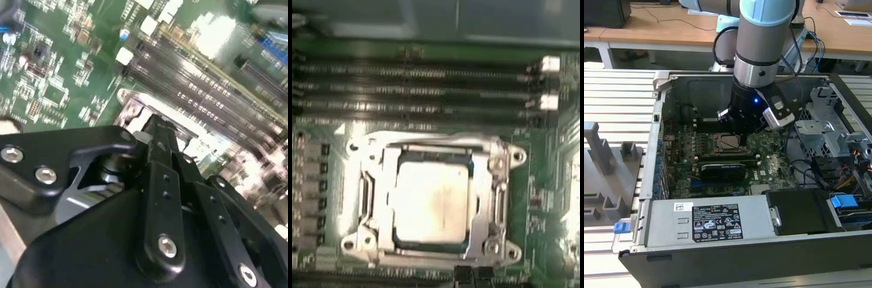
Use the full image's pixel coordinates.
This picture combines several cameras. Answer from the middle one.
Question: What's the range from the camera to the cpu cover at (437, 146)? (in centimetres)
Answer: 19.5

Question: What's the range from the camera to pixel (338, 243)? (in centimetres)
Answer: 20.2

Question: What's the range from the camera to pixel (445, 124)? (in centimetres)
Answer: 19.8

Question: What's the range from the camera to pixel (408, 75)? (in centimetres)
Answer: 20.3

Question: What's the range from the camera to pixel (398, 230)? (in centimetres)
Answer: 19.6

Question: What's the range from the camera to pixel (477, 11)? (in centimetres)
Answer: 16.6

